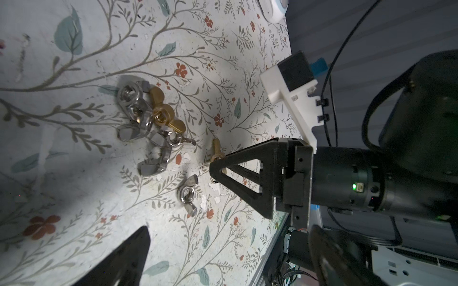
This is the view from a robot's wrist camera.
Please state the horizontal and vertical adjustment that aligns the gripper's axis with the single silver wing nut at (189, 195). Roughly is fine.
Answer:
4 cm to the left and 4 cm down
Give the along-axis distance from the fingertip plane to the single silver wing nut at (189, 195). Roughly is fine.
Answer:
7 cm
